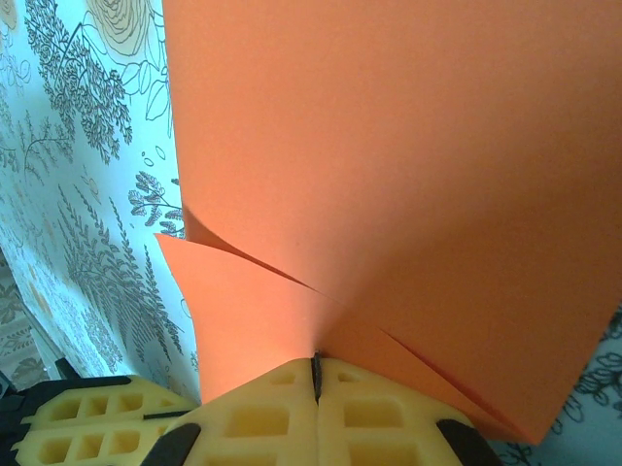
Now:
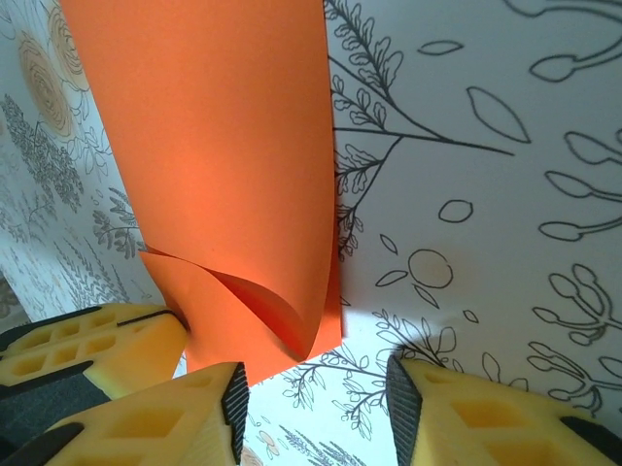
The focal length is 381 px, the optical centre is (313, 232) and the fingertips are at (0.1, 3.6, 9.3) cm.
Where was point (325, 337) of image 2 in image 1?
out of view
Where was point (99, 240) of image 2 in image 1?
[135, 210]
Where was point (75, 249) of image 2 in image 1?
[89, 206]
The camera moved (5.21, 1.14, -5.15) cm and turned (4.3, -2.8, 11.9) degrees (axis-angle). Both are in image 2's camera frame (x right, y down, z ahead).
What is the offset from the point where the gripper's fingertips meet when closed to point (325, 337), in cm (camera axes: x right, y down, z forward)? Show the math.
Same point in image 1: out of view, so can't triangulate
Depth by eye ≈ 10.1 cm
Right of the camera = (x − centre x) × depth / focal length = (325 − 313) × 10.1 / 381 = 0.3 cm
Down from the camera = (y − centre y) × depth / focal length = (337 − 232) × 10.1 / 381 = 2.8 cm
From the fingertips = (right, down, depth) − fingertips = (0.3, 2.8, 10.1) − (0.1, 3.6, 9.3) = (0.2, -0.8, 0.8) cm
Between the fingers? maybe
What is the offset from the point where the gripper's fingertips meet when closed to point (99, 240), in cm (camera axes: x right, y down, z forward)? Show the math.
Same point in image 1: (135, 210)
Lens distortion: small
With the camera's turn undone = (135, 210) rotated by (-4.3, 2.8, -11.9) degrees = (159, 273)
Shift in x = 159 − 99 = 60 px
Pixels from centre = 159 − 313 = -154 px
Depth = (focal length × move right − pixels from centre × move ahead) / shift = (381 × 5.21 − (-154) × (-5.15)) / 60 = (1985.01 − 793.1) / 60 = 1191.91 / 60 = 19.9 cm
Right of the camera ≈ -11.3 cm
Down from the camera ≈ 0.4 cm
From the fingertips = (right, down, depth) − fingertips = (-11.3, 0.4, 19.9) − (0.1, 3.6, 9.3) = (-11.4, -3.2, 10.6) cm
Between the fingers? no
